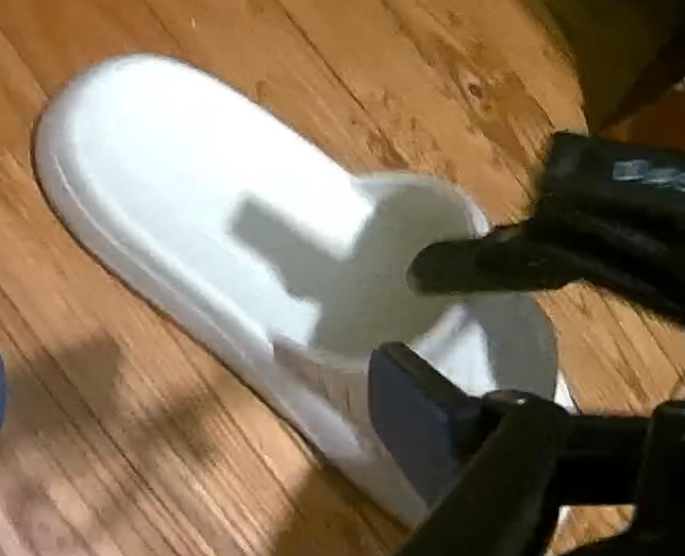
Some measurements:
Q: what depth is the spot at pixel 362,509 at
A: About 11.9 inches
Q: What's the camera's distance to the spot at pixel 661,501?
A: About 3.2 inches
Q: Tell me how far into the scene the spot at pixel 171,132 sits, measured from the camera.
A: About 11.0 inches
Q: Distance of the spot at pixel 338,341 from camera < 5.7 inches?
A: No
Q: distance camera the spot at pixel 139,246
A: About 10.4 inches
